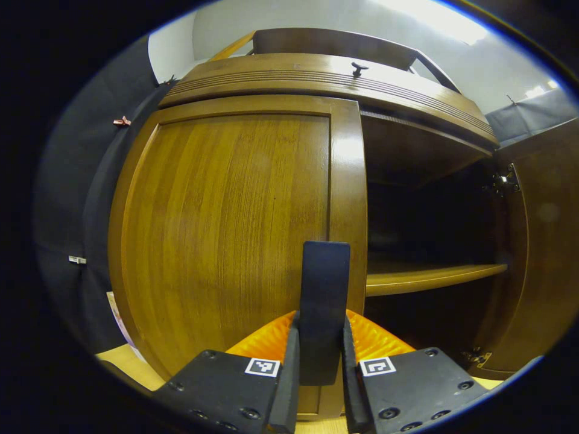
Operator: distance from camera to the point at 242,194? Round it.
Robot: Roughly 6 in.
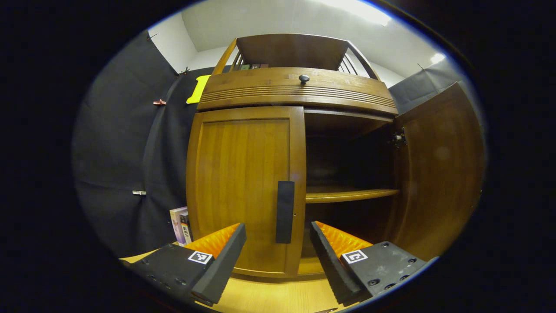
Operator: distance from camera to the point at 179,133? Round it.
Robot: Roughly 29 in.
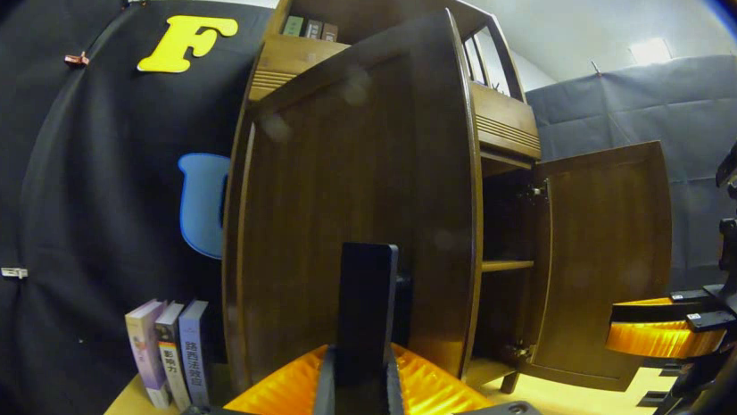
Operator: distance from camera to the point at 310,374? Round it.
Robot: Roughly 4 in.
